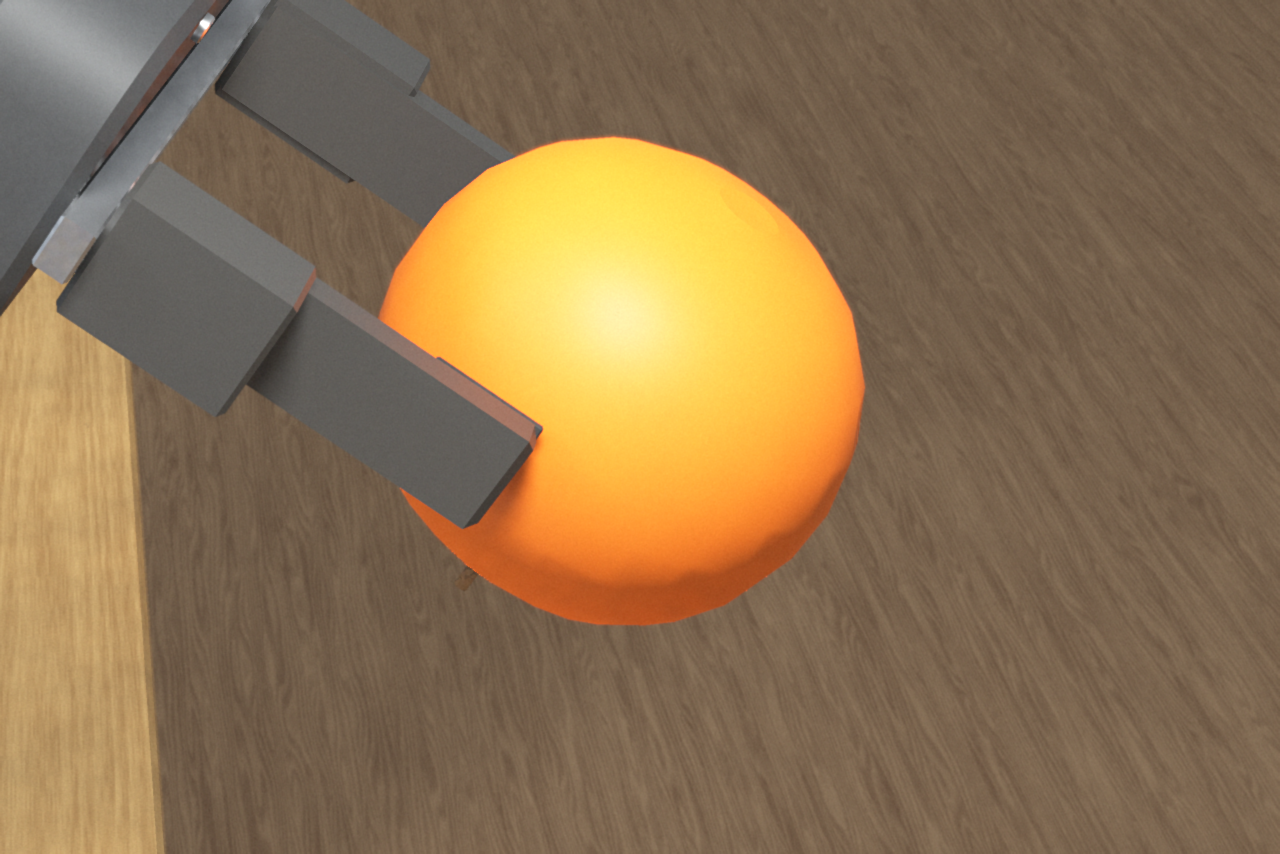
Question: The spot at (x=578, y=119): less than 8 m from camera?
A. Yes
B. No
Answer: A

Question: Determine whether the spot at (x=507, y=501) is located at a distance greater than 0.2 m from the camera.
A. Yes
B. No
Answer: A

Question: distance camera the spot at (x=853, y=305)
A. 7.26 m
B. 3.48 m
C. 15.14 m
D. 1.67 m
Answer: B

